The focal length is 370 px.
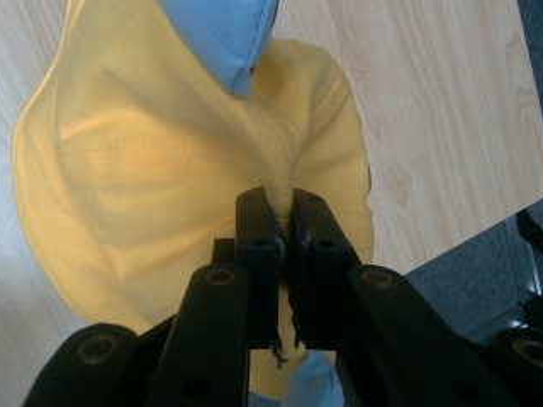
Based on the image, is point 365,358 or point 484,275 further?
point 484,275

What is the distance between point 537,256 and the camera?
1.306 meters

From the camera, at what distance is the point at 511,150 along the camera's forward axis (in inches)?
15.52

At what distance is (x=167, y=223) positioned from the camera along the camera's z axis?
0.136 m

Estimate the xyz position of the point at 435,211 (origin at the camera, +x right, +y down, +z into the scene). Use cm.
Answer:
(15.6, 0.7, 36.7)

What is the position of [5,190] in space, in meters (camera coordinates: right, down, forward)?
(-0.182, -0.009, 0.237)

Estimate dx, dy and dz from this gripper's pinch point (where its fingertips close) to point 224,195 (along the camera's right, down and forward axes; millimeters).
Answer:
(-16, -9, 17)

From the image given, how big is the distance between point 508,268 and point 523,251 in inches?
3.13

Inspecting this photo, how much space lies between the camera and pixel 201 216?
132mm

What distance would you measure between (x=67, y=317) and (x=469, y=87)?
0.406m

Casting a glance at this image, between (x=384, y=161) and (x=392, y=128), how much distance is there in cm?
3.2

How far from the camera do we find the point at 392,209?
0.350 m

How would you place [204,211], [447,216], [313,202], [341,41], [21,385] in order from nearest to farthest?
[313,202] < [204,211] < [21,385] < [341,41] < [447,216]

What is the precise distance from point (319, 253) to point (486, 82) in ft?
1.243

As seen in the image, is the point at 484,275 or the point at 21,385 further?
the point at 484,275

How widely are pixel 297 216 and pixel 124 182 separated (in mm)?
77

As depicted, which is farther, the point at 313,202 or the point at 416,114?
the point at 416,114

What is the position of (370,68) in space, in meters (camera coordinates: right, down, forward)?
(0.086, -0.118, 0.329)

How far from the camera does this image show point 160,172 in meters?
0.133

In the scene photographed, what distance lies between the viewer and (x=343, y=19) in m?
0.316

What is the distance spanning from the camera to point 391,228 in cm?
35.1

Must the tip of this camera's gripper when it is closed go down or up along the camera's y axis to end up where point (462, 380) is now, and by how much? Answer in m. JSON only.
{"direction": "down", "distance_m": 0.017}

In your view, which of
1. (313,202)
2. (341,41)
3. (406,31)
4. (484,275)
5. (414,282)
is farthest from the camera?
(484,275)

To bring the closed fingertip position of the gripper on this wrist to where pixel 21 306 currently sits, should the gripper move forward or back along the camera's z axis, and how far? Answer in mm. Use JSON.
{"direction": "forward", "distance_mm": 133}

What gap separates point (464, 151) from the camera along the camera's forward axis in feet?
1.224

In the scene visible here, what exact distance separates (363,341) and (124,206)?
0.107m

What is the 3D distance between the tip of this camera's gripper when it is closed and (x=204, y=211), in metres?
0.030
